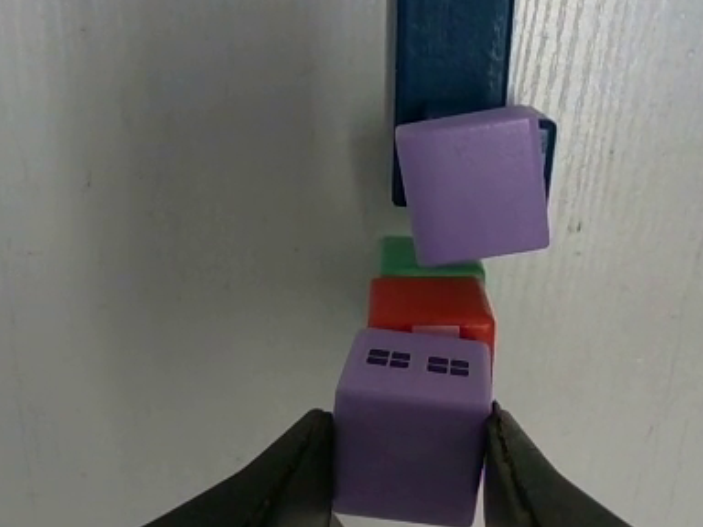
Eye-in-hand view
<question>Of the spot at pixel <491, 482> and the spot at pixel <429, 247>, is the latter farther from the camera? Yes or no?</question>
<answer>Yes</answer>
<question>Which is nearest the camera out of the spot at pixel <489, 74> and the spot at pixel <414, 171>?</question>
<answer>The spot at pixel <414, 171></answer>
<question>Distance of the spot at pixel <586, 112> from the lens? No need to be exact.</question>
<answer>21 cm</answer>
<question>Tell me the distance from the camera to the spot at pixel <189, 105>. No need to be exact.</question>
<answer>21 cm</answer>
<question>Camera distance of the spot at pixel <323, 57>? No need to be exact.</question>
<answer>21 cm</answer>
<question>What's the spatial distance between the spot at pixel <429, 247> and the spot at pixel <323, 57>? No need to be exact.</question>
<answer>7 cm</answer>
